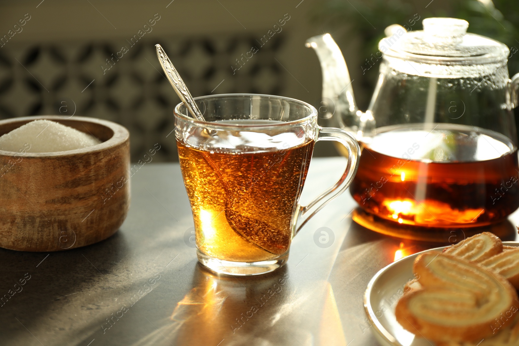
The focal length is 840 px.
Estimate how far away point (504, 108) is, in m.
0.556
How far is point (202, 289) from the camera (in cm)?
47.5
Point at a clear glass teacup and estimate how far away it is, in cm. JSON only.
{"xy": [252, 176], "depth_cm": 46.6}
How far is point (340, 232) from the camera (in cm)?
55.1
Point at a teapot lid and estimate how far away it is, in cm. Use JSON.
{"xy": [442, 50], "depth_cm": 53.0}
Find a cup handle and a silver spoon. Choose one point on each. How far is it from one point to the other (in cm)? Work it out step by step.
Cup handle: pixel (341, 181), depth ≈ 50.7 cm
Silver spoon: pixel (178, 83), depth ≈ 48.1 cm
Gap in the image plane ≈ 11.2 cm
Depth gap = 50.7 − 48.1 = 2.6 cm
Total distance = √(gap in the image plane² + depth gap²) = √(11.2² + 2.6²) = 11.5 cm
